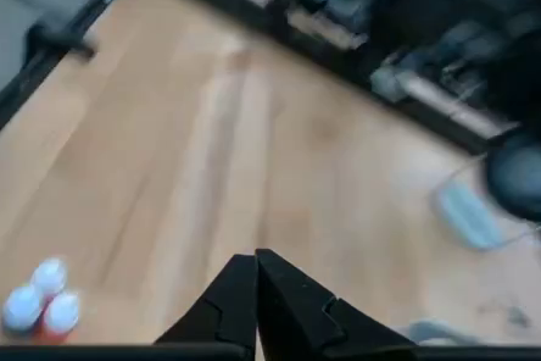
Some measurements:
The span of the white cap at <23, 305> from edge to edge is 0.018 m.
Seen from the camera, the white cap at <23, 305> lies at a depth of 0.195 m.
